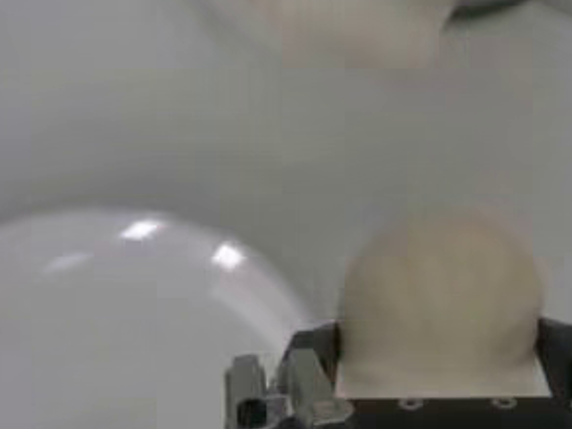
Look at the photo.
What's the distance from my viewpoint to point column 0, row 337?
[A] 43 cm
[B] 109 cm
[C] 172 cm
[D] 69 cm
A
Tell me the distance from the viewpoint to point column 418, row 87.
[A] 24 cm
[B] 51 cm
B
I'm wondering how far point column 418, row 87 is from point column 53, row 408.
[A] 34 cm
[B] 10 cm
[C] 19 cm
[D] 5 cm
A
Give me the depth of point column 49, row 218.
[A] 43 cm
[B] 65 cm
A
